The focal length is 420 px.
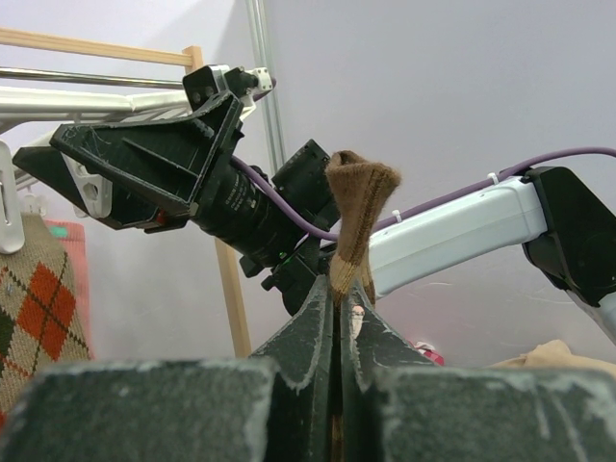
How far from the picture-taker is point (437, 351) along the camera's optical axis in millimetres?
898

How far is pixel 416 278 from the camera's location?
1.224ft

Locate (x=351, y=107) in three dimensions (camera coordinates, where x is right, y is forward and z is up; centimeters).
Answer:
(9.7, 90.3, 27.0)

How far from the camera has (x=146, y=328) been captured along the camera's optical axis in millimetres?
727

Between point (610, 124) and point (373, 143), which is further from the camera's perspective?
point (373, 143)

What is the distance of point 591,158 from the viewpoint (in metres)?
0.670

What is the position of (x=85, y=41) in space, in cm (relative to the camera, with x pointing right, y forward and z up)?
(-22.4, 43.9, 19.2)

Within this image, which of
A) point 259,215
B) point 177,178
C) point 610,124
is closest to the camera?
point 177,178

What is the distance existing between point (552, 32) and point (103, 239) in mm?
814

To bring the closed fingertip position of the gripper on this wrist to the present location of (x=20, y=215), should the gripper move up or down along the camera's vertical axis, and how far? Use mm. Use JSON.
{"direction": "up", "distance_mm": 27}

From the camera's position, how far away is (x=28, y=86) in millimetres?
404

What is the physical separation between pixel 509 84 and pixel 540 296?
1.323ft

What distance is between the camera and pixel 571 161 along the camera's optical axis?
0.689 meters

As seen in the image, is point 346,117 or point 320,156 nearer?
point 320,156

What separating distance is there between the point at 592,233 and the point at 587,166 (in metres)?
0.428

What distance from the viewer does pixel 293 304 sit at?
1.173ft

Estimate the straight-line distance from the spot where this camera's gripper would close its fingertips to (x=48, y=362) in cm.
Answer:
17.4

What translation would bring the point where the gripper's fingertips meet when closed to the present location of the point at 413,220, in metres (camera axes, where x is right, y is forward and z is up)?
(0.085, 0.223, 0.028)

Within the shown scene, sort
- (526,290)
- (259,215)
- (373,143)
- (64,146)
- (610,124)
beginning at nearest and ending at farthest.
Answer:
1. (64,146)
2. (259,215)
3. (610,124)
4. (526,290)
5. (373,143)

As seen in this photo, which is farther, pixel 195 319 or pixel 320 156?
pixel 195 319

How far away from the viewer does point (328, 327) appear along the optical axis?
0.098m

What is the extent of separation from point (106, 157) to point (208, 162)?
0.203ft

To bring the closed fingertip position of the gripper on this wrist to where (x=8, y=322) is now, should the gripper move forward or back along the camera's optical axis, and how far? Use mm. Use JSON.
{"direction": "forward", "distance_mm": 62}

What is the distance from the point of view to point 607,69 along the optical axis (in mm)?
636

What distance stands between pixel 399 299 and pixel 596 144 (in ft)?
1.610

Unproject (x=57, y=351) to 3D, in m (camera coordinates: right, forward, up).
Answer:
(-0.134, 0.234, -0.065)

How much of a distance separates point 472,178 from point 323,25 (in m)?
0.460
